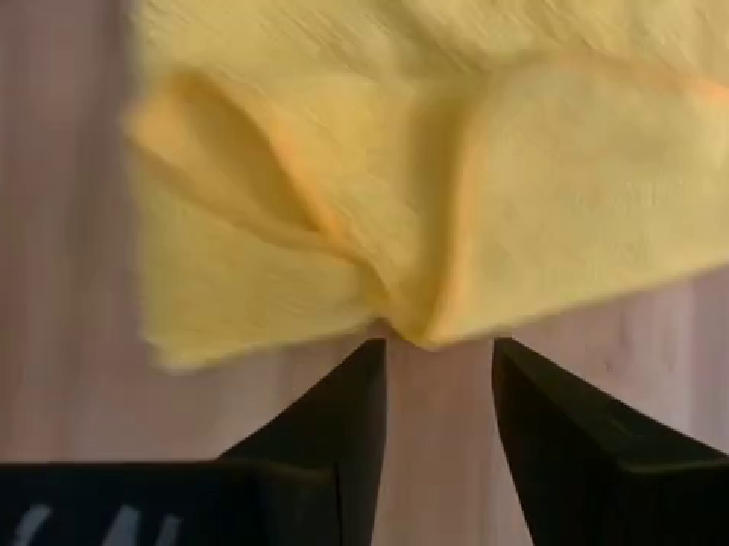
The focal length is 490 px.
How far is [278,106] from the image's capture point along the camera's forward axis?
13.9 cm

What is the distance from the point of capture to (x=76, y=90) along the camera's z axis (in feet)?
0.481

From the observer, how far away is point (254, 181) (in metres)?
0.141

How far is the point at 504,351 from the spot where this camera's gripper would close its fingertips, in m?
0.016

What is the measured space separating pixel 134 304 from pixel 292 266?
4.5cm

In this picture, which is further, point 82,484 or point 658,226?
point 658,226

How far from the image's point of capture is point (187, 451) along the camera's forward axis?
138 mm

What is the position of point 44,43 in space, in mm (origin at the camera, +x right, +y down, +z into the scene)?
(-92, -66, 148)

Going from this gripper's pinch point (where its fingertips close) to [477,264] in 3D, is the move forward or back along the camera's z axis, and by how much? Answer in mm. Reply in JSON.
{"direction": "forward", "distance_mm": 31}

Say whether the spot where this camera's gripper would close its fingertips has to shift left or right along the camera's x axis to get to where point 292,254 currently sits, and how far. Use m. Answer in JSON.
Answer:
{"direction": "left", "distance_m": 0.039}

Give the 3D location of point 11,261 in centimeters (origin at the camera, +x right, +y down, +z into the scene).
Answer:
(-9.7, -0.3, 14.2)

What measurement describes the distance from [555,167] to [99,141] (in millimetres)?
131

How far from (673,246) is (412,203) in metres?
0.080

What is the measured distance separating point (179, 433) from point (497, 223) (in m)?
0.106

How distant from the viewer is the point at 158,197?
142 millimetres

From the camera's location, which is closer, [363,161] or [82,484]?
[82,484]

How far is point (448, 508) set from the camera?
0.137m

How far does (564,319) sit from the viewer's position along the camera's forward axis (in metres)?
0.143

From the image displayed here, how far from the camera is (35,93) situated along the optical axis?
14.6 cm

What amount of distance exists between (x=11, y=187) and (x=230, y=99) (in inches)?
2.61

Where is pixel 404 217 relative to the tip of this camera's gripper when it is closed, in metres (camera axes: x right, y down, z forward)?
(-0.007, -0.035, 0.033)

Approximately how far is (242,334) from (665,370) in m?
0.125

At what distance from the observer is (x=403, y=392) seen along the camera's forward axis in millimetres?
140

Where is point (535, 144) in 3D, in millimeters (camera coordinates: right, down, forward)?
(50, -37, 140)
